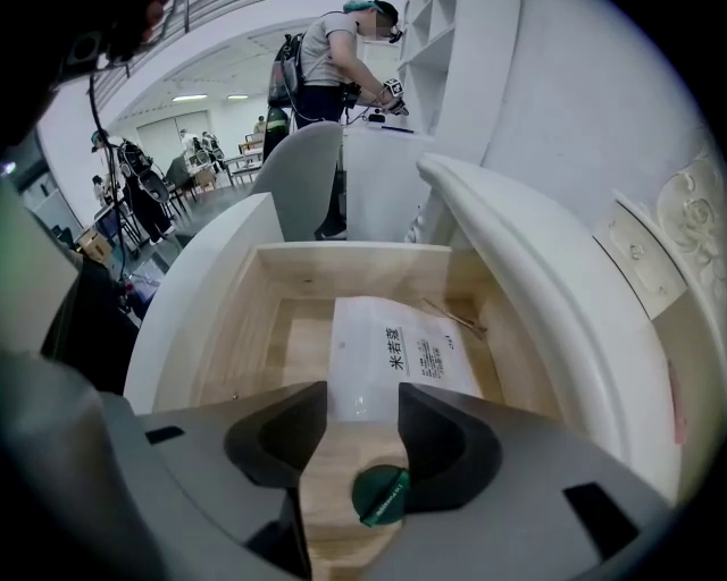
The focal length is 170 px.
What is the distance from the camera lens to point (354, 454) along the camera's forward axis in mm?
117

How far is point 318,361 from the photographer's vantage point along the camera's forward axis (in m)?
0.162

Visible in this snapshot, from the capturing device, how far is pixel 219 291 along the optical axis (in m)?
0.099

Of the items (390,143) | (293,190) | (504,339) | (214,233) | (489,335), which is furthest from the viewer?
(390,143)

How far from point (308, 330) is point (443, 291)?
0.164 metres

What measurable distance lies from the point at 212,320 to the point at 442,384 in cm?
19.9

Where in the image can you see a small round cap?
(381,495)

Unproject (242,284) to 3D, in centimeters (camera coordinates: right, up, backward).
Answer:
(-9.3, 1.2, -12.1)

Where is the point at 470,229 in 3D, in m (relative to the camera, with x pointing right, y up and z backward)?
(0.078, 0.049, -0.103)

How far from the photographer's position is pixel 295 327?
181 mm

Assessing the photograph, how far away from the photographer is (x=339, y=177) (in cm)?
69.8

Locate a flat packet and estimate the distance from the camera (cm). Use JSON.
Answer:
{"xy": [398, 347], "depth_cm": 16.7}

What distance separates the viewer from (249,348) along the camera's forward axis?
12.8cm

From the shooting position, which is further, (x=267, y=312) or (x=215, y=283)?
(x=267, y=312)

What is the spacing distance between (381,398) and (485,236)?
15.0cm

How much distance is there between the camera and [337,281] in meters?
0.178

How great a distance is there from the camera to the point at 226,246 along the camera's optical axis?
0.107 m

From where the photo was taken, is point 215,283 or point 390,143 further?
point 390,143

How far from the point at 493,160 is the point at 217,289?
944mm
